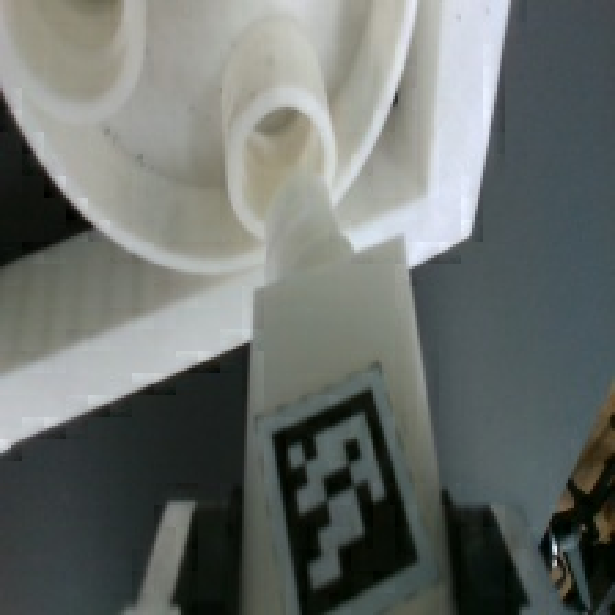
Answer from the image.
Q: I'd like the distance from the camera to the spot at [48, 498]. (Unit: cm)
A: 22.3
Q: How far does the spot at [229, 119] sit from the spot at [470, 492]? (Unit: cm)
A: 28.9
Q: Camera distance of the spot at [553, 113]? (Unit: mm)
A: 187
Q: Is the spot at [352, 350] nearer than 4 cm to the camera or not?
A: no
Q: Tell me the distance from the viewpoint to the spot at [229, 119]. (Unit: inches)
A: 5.2
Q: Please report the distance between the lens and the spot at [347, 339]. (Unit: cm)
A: 8.3
